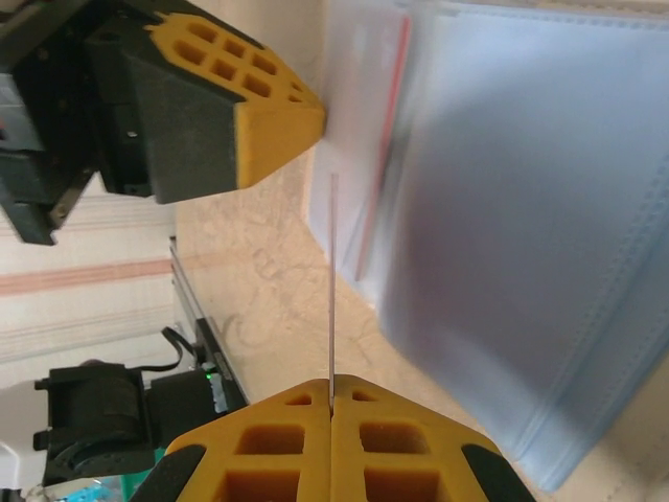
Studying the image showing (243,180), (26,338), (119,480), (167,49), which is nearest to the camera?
(167,49)

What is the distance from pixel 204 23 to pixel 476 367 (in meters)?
0.148

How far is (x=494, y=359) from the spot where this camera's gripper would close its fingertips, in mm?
48

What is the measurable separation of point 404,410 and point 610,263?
0.049 meters

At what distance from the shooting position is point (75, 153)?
0.435 ft

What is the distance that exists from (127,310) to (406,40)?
2.165 ft

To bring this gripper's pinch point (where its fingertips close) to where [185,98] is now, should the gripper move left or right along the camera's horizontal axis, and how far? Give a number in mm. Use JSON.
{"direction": "left", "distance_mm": 46}

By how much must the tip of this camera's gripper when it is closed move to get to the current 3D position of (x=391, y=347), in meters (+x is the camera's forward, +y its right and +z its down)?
(0.061, 0.022, 0.003)

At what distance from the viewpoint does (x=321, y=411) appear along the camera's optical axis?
0.075 m

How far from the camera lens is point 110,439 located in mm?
316

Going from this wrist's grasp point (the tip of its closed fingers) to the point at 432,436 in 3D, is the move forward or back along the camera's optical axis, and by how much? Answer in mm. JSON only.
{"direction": "back", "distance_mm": 27}

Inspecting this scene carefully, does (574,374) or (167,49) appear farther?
(167,49)

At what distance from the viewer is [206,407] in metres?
0.370

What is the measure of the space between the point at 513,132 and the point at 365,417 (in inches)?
2.74

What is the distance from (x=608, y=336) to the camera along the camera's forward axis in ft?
0.268

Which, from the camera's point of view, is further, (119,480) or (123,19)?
(119,480)

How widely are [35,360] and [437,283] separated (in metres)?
0.702

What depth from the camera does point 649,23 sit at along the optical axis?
0.070m

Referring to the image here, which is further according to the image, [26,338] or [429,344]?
[26,338]

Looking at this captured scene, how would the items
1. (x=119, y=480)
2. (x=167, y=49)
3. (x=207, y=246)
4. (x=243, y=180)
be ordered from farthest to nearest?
(x=207, y=246) → (x=119, y=480) → (x=243, y=180) → (x=167, y=49)

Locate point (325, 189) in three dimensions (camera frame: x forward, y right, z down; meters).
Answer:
(0.177, -0.003, -0.025)

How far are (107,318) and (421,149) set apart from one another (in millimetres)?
665

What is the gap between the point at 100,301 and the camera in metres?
0.631

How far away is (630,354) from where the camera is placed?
0.078 metres

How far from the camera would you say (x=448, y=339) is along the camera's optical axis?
0.412 feet

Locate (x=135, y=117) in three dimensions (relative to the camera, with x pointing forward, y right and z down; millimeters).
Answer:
(136, -65, -43)

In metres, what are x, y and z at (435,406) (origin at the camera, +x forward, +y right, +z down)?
(0.137, 0.034, 0.053)
